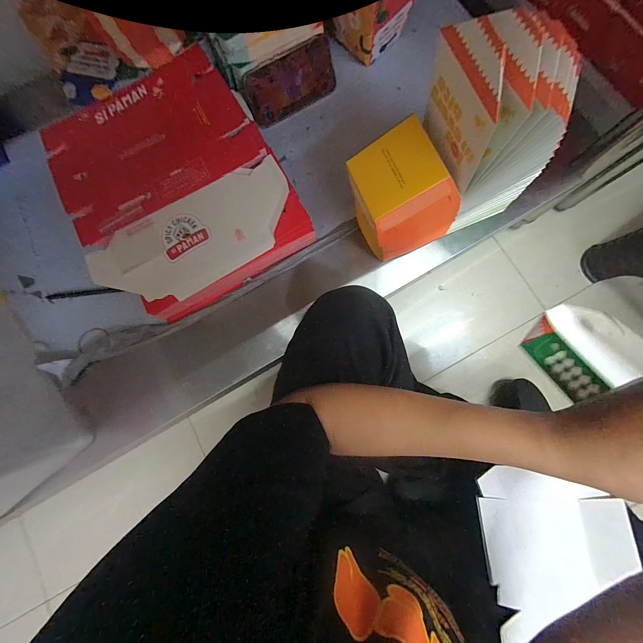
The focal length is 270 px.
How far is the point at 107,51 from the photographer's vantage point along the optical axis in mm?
438

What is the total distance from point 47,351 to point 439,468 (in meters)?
0.691

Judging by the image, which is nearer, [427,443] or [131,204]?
[427,443]

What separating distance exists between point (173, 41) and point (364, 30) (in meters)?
0.302

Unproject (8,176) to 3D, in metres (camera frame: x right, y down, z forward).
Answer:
(-0.608, -0.282, 0.525)

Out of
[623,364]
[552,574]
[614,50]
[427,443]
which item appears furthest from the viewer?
[614,50]

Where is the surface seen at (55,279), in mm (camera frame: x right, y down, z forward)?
(-482, -77, 491)

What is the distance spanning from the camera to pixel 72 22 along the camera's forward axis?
0.445 meters

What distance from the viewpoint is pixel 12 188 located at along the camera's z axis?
52.8 centimetres

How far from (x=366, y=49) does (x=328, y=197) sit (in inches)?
10.07

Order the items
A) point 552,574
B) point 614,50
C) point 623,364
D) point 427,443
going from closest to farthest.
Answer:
point 427,443, point 623,364, point 552,574, point 614,50

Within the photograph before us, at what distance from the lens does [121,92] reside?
42.8cm

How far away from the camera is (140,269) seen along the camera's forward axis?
377 mm

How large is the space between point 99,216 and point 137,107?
191 millimetres

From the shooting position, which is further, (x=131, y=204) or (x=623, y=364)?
(x=131, y=204)

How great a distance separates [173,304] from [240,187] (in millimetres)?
200

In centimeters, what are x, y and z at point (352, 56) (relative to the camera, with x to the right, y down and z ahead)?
(5.6, -48.4, 49.4)

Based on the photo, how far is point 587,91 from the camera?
1.561 feet

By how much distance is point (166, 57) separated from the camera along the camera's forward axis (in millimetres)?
423

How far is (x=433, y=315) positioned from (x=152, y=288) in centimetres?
53.8

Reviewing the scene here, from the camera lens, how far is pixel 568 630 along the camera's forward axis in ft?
0.838

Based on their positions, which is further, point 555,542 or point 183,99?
point 183,99

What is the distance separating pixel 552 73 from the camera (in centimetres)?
22.1
